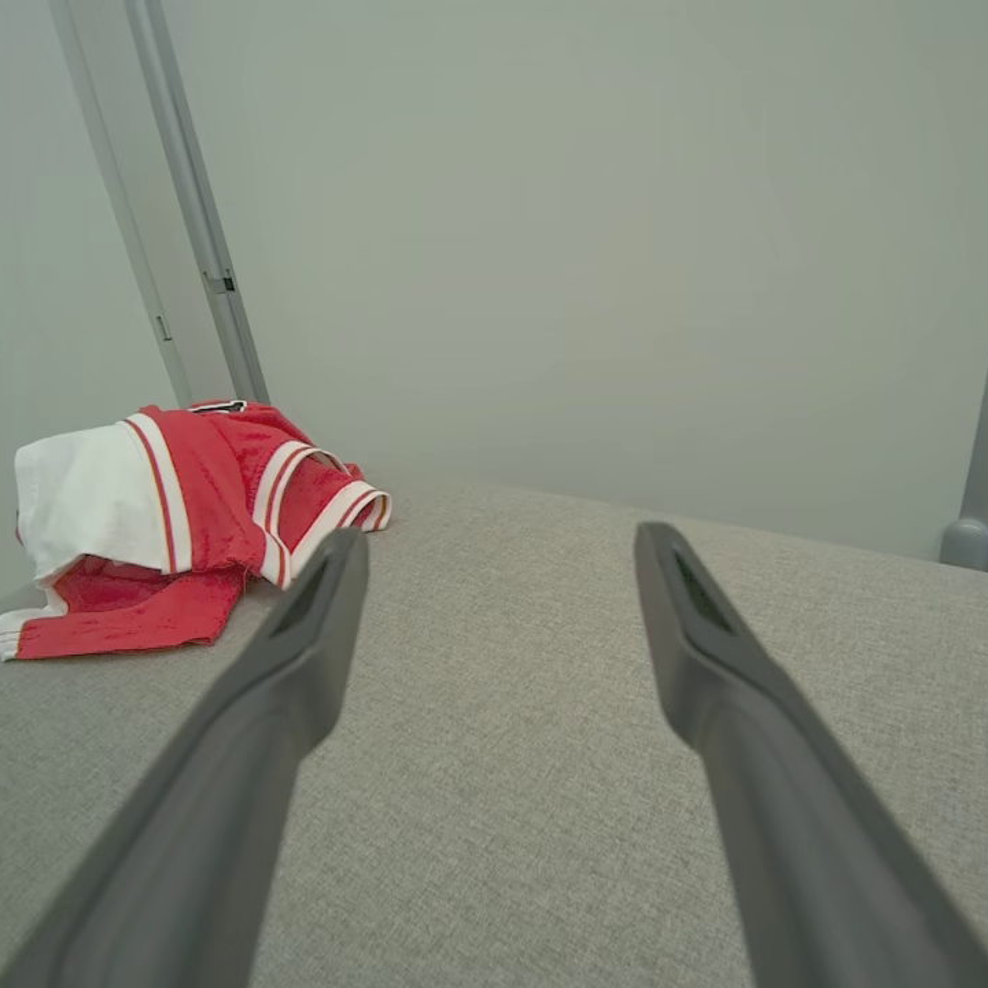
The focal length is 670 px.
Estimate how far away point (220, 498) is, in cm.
40.1
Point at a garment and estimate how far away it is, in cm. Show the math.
Position in the image: (187, 498)
Opposite edges: (18, 539), (392, 506)
Size in the image = √((392 - 18)² + (539 - 506)²) = 375 px
True size ≈ 23.0 cm
Depth = focal length × true size / size in the image = 670 × 23.0 / 375 = 41.1 cm
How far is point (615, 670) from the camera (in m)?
0.311
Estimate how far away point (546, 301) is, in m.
0.712
